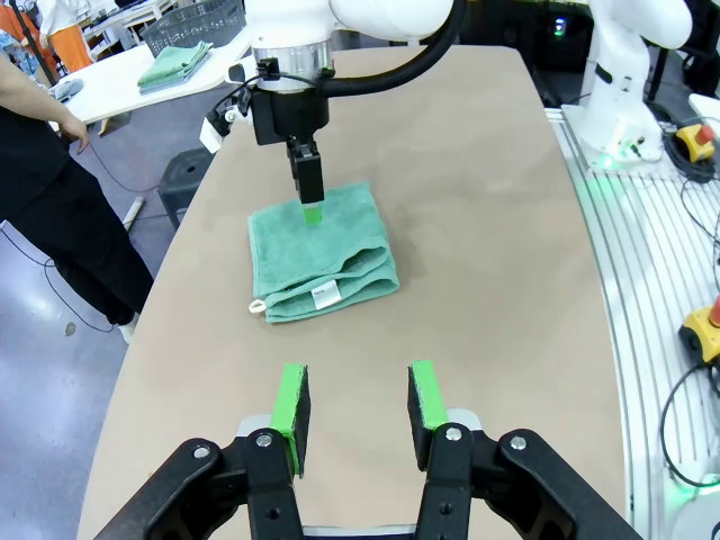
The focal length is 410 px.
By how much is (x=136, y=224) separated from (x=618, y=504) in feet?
7.646

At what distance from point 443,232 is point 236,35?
1067mm

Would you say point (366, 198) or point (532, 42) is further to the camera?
point (532, 42)

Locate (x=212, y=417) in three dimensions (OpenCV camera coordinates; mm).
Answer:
(-163, 156, 415)

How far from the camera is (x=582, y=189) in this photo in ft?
2.333

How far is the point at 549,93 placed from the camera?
208.5cm

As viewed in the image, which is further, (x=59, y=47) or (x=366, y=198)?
(x=59, y=47)

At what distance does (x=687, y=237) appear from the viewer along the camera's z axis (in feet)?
1.998

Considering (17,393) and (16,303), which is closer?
(17,393)

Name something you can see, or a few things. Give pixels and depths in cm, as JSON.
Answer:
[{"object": "dark lattice basket", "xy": [207, 17], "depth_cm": 98.1}, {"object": "mint green towel", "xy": [321, 248], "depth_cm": 50.0}]

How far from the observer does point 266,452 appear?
3.62 inches

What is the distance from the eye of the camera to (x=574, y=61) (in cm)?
216.3

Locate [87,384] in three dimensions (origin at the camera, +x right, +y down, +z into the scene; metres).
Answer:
(-1.200, 0.471, 1.483)

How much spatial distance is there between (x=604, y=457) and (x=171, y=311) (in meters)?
0.546

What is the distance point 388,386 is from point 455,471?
33.3 cm

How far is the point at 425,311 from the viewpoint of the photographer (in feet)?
1.498

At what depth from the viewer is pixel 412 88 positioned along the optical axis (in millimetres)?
735

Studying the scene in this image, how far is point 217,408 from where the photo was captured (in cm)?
42.1
